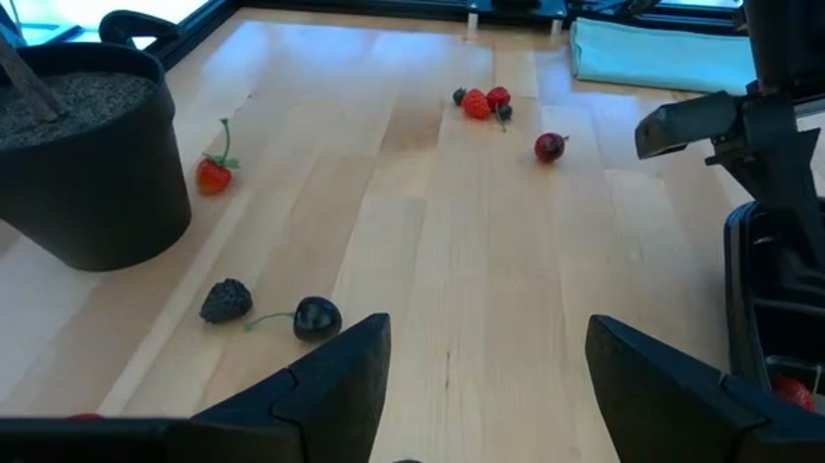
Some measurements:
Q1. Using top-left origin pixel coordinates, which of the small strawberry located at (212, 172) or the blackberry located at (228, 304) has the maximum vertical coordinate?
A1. the blackberry

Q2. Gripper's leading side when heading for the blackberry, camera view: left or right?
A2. left

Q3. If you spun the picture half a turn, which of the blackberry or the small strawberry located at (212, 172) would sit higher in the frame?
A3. the blackberry

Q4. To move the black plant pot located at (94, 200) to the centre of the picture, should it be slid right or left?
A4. right

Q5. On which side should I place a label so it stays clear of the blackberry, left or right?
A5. right

